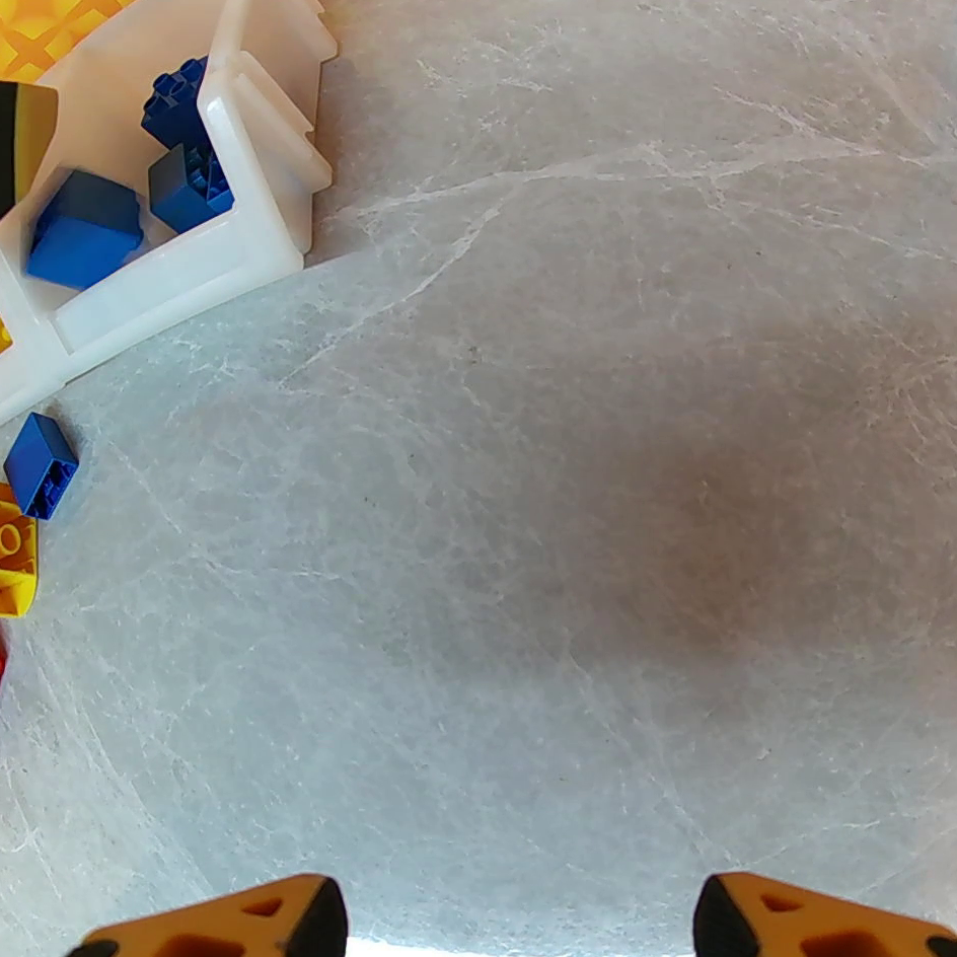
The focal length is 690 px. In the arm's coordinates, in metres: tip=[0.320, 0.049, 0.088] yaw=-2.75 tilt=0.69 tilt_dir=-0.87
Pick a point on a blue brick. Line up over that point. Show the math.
Blue brick: pixel (39, 464)
Spot straight below the gripper: (593, 788)
Error right in the image ≈ -0.223 m
Error up in the image ≈ 0.112 m
Image right, in the arm's axes = (cos(yaw), sin(yaw)) = (cos(-2.75), sin(-2.75)) = (-0.924, -0.382)
Image up, in the arm's axes = (-sin(yaw), cos(yaw)) = (0.382, -0.924)
Move = error right × image right + error up × image up = -0.223 × (-0.924, -0.382) + 0.112 × (0.382, -0.924) = (0.249, -0.018) m
Target = tip + move = (0.320, 0.049) + (0.249, -0.018) = (0.569, 0.031) m
Length of the move = √(0.249² + (-0.018)²) = 0.250 m
Lined up before moving (within 0.02 m)? 0.250 ≥ 0.02, so no
